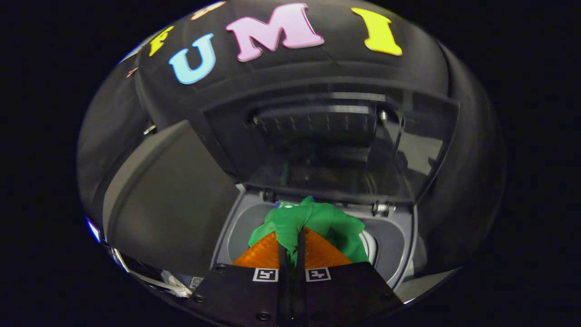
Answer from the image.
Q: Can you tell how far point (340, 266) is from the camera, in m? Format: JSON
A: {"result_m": 0.069}
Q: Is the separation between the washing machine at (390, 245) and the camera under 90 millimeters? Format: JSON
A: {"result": false}
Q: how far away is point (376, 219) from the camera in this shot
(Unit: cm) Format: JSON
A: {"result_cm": 22.5}
